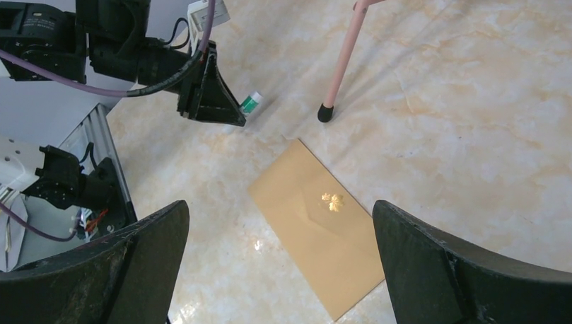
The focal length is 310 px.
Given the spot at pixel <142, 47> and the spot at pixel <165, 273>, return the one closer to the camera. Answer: spot at pixel <165, 273>
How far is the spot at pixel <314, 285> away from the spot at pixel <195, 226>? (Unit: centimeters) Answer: 22.2
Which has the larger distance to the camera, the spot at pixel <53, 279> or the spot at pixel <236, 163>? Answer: spot at pixel <236, 163>
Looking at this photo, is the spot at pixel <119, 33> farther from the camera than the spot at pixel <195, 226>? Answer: nope
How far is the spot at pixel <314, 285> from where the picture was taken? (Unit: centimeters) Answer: 36.4
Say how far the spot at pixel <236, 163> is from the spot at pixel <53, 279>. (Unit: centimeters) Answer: 43.4
